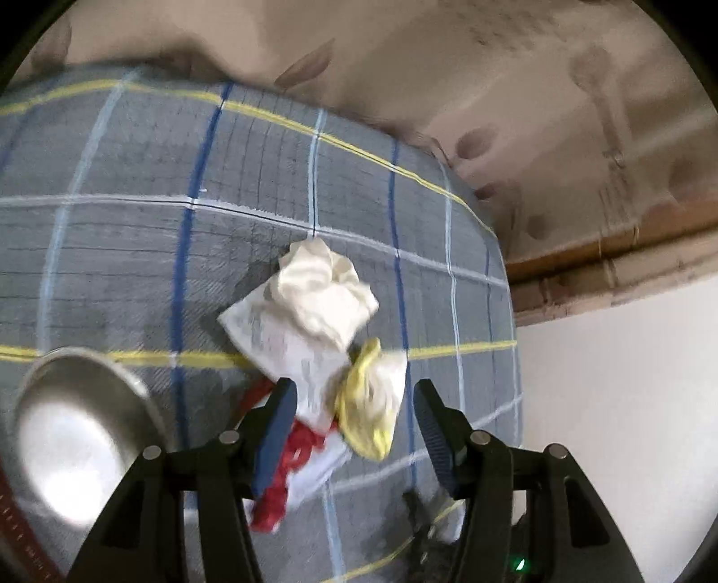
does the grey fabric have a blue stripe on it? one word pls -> Yes
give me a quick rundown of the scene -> A gripper with two dark fingers is over a grey plaid cloth with blue, white and yellow lines. A few crumpled cloths in white, cream, yellow and red lie near the middle, with a shiny metal bowl on the left. Behind the plaid cloth there's a brownish patterned fabric, and a plain pale area on the right.
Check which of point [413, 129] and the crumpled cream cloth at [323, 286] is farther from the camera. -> Ranking point [413, 129] and the crumpled cream cloth at [323, 286] by depth, the farther comes out as point [413, 129].
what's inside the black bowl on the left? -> that bowl is silver metal, not black
